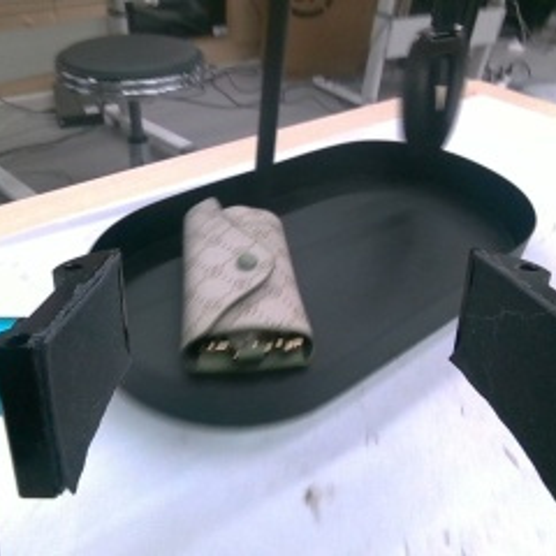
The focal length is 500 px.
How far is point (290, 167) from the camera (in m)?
0.361
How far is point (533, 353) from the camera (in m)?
0.085
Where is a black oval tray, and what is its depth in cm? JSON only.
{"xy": [385, 211], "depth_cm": 36.6}
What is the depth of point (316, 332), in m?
0.268
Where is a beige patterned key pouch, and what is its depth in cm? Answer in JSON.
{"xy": [246, 323], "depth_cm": 23.3}
